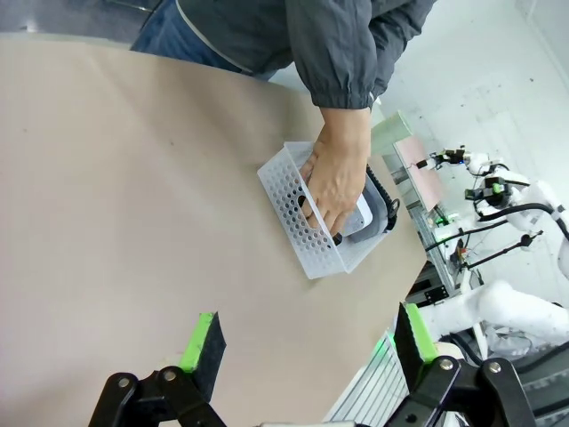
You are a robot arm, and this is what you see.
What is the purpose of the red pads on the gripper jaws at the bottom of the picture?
The pads are bright green, not red; their purpose is not shown.
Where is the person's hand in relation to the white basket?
The person's hand is inside the white basket.
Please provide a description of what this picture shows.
A person in a dark jacket is reaching into a perforated container on a tan table, with gripper jaws in the foreground and white robotic equipment in the background.
Tell me the distance from the viewpoint to the basket located at 297,226. Report lengths in cm.
around 48.8cm
What distance separates point 429,412 from the camera, in cm?
around 6.8cm
Estimate the distance from the camera to point 118,274. Report lengths in cm.
around 28.1cm
Give an estimate of the distance between the basket located at 297,226 and point 118,274. Report lengths in cm.
around 27.8cm
